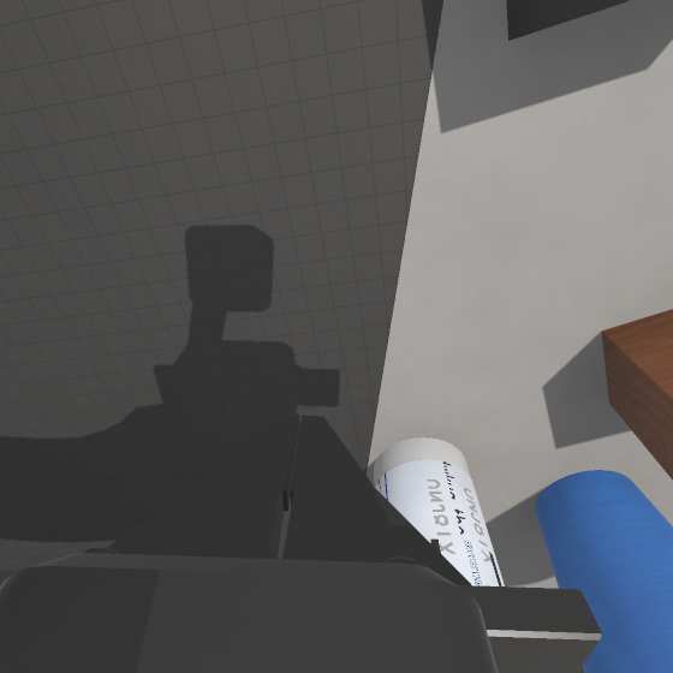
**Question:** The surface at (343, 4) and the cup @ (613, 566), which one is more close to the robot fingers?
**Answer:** The surface at (343, 4)

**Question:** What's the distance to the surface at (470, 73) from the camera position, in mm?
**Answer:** About 124mm

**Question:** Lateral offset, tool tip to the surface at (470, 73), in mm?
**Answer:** Right 49mm

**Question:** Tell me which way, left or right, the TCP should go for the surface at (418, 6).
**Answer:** Right

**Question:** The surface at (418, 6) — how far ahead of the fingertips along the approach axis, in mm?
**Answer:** About 76mm

